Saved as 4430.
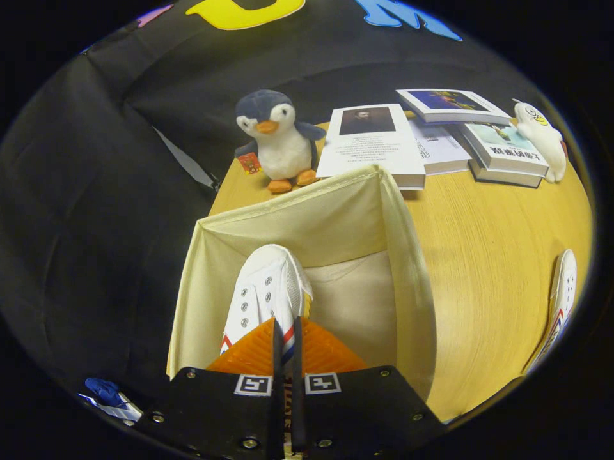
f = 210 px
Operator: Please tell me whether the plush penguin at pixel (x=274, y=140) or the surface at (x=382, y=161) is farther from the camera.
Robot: plush penguin at pixel (x=274, y=140)
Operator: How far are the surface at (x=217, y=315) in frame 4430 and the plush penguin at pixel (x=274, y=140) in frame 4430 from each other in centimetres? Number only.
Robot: 33.6
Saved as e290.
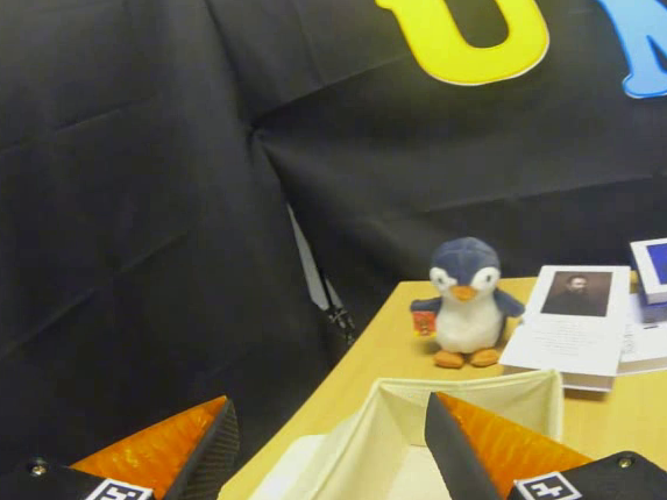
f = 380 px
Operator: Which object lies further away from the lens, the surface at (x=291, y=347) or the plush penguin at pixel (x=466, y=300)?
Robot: surface at (x=291, y=347)
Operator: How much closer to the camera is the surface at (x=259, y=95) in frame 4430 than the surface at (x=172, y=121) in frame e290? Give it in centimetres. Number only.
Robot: 48.3
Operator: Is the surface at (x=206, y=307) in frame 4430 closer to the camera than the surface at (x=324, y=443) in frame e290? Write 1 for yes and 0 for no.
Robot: 1
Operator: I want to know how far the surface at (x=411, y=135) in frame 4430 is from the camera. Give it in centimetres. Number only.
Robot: 30.2
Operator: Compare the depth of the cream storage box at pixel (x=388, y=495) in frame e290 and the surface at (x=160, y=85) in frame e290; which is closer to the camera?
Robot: cream storage box at pixel (x=388, y=495) in frame e290
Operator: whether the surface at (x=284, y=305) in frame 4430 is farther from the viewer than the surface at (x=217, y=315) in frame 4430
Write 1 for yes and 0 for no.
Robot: 0
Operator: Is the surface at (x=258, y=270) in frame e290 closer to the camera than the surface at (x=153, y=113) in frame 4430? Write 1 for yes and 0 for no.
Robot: 0
